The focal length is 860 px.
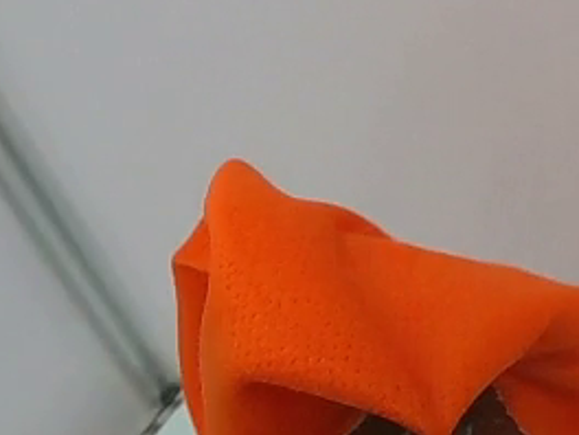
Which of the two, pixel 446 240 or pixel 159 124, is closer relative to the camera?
pixel 446 240

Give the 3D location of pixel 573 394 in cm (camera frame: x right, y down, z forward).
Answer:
(4.3, 2.7, 12.4)

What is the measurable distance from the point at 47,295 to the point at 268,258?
2.178 ft

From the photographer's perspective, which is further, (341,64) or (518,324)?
(341,64)

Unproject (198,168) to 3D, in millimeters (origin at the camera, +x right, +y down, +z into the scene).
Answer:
(-55, -30, 563)

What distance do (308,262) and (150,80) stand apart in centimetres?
43.5

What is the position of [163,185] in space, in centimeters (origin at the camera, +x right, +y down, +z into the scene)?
(-8.1, -2.0, 59.8)

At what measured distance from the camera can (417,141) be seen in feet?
1.454

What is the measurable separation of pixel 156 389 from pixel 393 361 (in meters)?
0.730

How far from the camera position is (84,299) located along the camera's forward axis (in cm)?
75.8

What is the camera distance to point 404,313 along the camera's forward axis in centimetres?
11.3

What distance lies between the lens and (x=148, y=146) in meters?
0.581

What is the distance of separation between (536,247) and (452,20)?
0.425ft

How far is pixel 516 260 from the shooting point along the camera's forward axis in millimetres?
454

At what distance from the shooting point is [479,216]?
0.451m

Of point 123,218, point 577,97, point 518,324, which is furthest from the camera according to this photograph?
point 123,218

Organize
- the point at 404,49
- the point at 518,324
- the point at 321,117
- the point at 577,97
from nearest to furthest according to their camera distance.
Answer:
the point at 518,324
the point at 577,97
the point at 404,49
the point at 321,117

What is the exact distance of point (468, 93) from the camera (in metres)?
0.406

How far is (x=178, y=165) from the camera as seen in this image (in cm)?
57.4

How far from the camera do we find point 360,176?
1.590ft

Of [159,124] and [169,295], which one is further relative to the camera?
[169,295]

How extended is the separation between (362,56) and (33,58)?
25.5 cm

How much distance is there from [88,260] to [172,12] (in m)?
0.293
